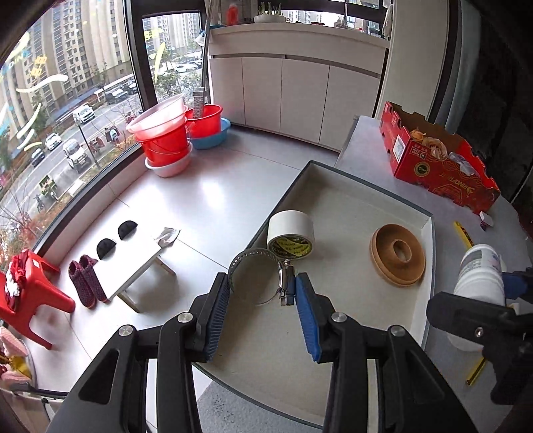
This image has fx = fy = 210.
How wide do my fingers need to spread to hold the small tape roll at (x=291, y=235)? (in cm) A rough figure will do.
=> 4 centimetres
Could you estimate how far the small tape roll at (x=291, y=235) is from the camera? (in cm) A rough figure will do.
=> 18 centimetres
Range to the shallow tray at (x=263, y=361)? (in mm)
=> 156 millimetres
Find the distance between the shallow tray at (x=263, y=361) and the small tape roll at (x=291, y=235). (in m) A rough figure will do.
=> 0.12 metres
